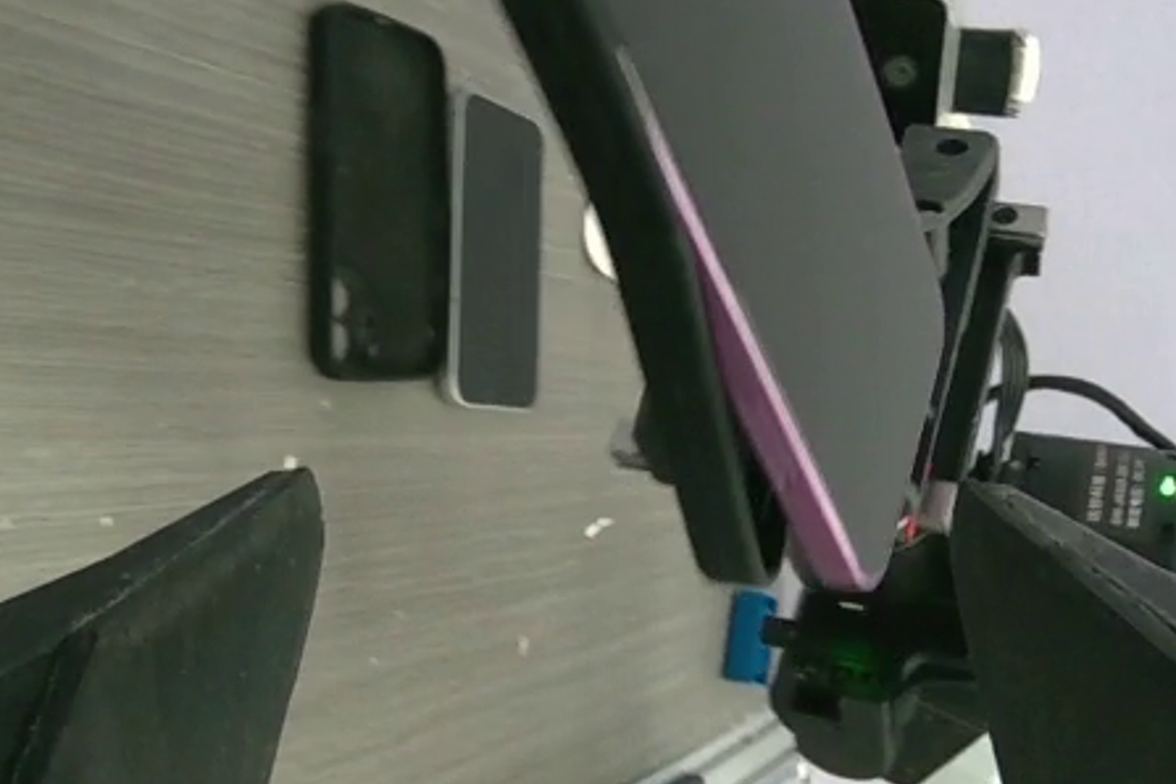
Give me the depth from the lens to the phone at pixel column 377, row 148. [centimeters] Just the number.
47.3

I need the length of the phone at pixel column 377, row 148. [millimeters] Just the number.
152

